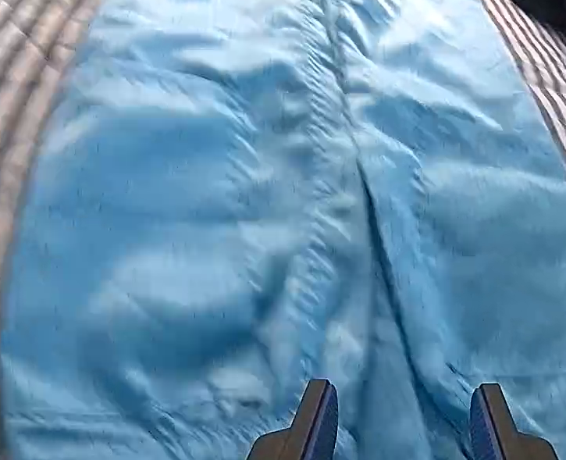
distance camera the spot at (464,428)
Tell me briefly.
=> 16.3 cm.
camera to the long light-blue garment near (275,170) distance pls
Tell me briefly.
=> Maybe 23.2 cm.
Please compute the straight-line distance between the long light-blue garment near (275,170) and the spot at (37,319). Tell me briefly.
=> I'd say 12.9 cm.
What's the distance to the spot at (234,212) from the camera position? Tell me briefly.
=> Maybe 20.9 cm.
